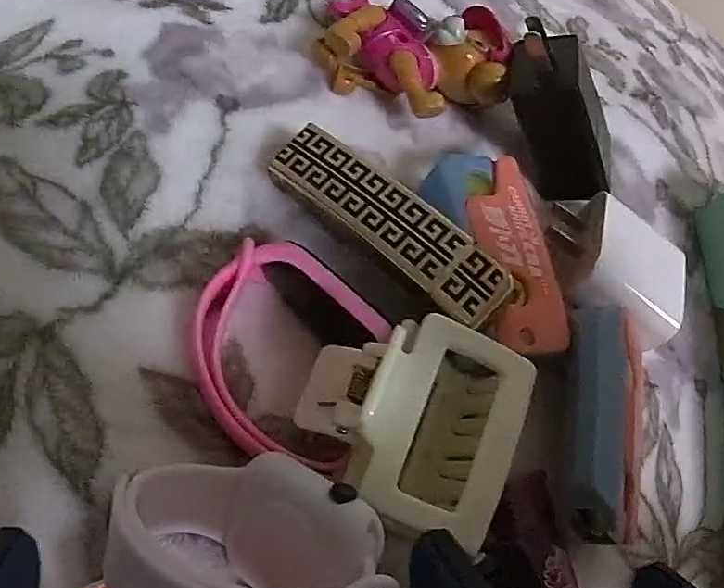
Prompt: Looking at this photo, what's the depth of the spot at pixel (496, 342) in mm? Roughly is fine. Write numbers in words.
Response: one hundred fifty-four millimetres

Prompt: Is the spot at pixel (475, 326) at less than 100 millimetres from the camera? (yes/no)
Response: no

Prompt: quick check: the spot at pixel (475, 114) or the spot at pixel (37, 497) closer to cam?
Response: the spot at pixel (37, 497)

Prompt: Need depth of the spot at pixel (17, 40) from the camera. [mm] Roughly is fine. Write numbers in words.
Response: one hundred seventy-three millimetres

Prompt: please estimate depth for the spot at pixel (650, 106)
[mm] Roughly is fine. Write numbers in words.
Response: two hundred eighty-three millimetres

Prompt: How far does the camera sit from the spot at pixel (579, 106) in mm? Roughly is fine. Write numbers in words.
Response: one hundred seventy-seven millimetres

Prompt: Length of the straight line joining the spot at pixel (17, 40) and the spot at pixel (579, 106) in mm? Roughly is fine. Write numbers in words.
Response: two hundred two millimetres

Prompt: Let me check the distance from the spot at pixel (37, 497) to the spot at pixel (496, 342). [mm] Roughly is fine. Write numbers in words.
Response: one hundred twenty-six millimetres

